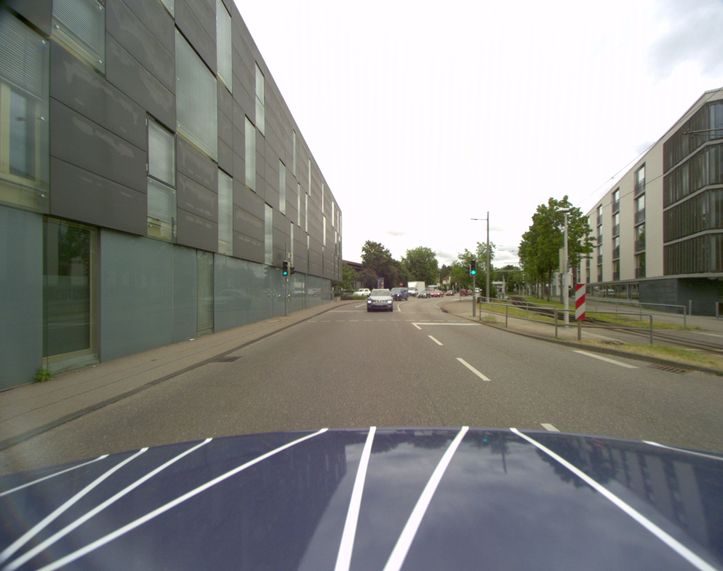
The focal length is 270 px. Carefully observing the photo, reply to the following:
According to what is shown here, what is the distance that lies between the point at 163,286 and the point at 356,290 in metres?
51.8

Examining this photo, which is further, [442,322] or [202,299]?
[442,322]

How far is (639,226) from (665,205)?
19.2 feet

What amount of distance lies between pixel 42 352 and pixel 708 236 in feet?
96.8

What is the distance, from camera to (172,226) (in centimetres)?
817

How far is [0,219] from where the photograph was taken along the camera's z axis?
4687mm

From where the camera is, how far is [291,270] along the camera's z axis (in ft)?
53.4

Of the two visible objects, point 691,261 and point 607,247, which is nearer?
point 691,261

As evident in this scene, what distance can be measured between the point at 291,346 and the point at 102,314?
437 cm

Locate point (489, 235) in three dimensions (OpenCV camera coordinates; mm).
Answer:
(13416, -5241, 27995)

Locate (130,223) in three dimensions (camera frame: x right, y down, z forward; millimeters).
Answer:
(-5473, -1472, 6790)

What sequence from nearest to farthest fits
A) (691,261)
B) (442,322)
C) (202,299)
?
(202,299), (442,322), (691,261)

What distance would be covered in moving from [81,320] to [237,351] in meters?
3.21

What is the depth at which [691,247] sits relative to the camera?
1726cm

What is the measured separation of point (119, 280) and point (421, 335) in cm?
797

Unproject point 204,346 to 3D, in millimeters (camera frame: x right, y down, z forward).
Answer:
(-4729, 1862, 8463)

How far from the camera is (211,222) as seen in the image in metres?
9.86

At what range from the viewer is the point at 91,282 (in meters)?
6.15

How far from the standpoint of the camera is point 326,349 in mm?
7873

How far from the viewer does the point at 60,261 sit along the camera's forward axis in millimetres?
5515

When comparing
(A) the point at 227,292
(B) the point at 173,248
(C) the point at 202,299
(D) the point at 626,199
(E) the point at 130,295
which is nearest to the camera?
(E) the point at 130,295

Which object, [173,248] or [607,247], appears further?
[607,247]

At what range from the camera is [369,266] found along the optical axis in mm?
63083
